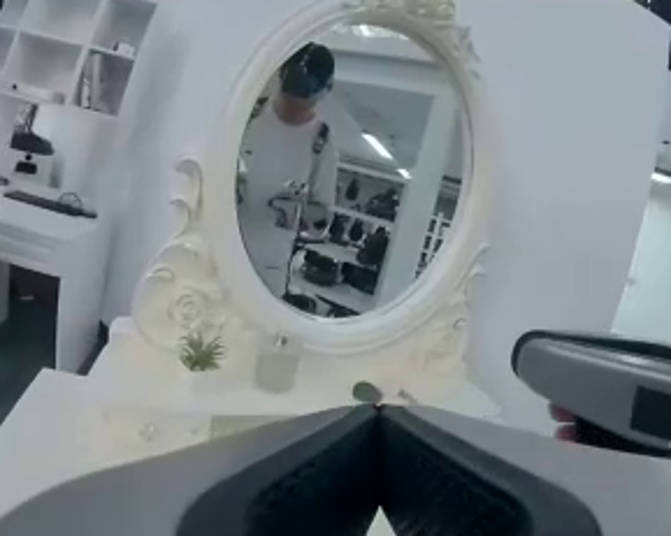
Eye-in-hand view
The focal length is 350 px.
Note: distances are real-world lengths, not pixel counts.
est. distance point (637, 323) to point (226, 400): 380.0 cm
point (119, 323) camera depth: 53.8 cm
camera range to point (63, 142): 191.6 cm
